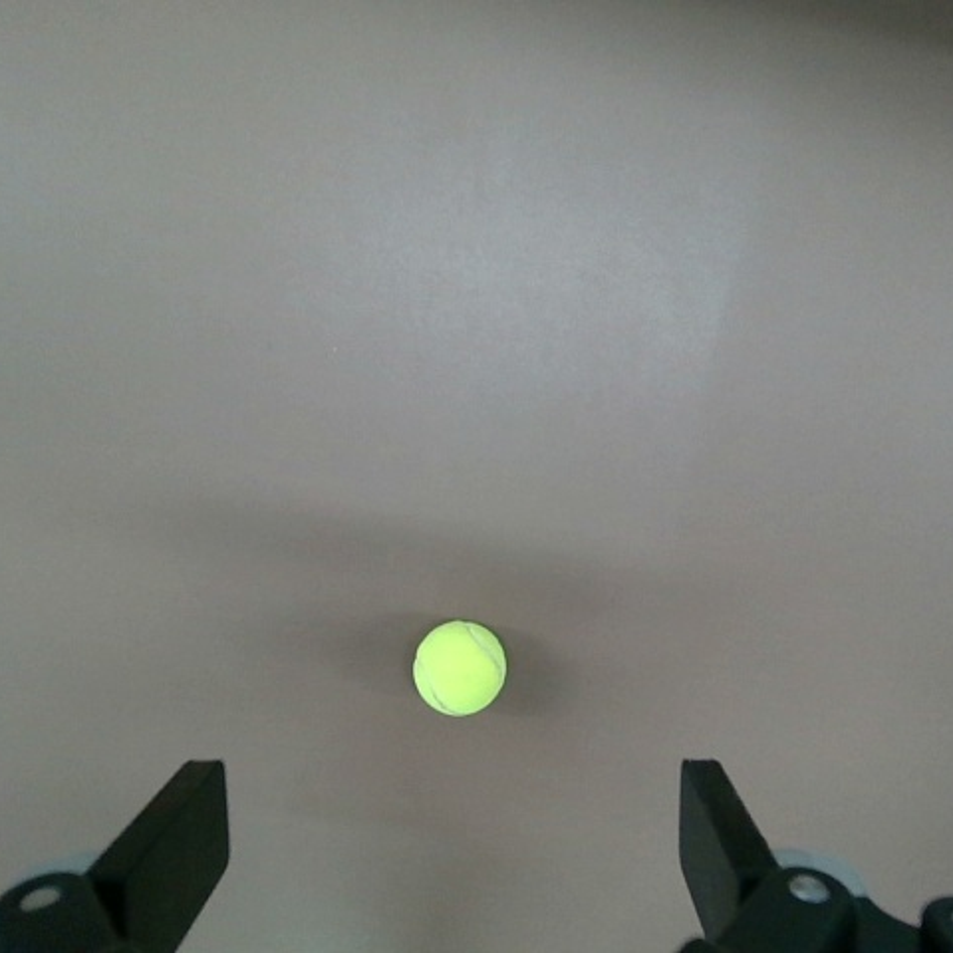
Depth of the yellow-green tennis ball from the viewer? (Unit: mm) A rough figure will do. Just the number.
522
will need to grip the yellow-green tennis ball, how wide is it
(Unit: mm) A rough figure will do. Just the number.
63
